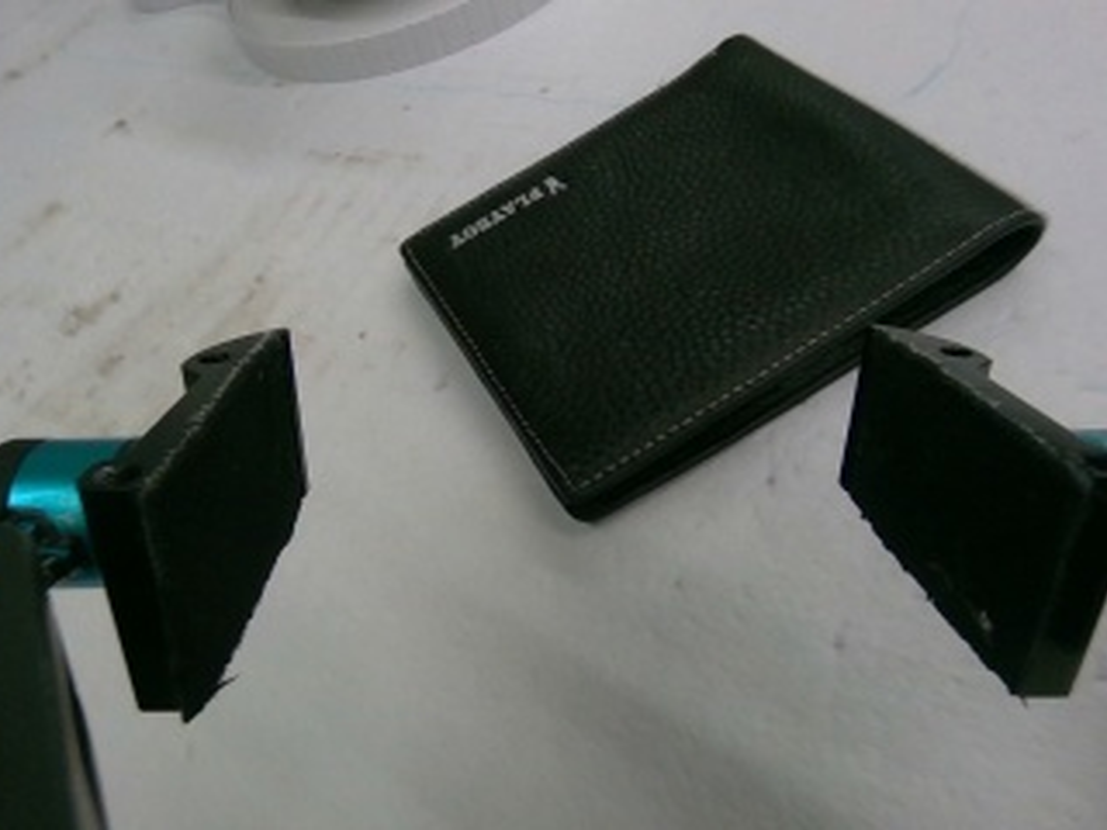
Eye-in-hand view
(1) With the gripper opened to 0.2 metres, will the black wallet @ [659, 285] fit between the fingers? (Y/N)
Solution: Y
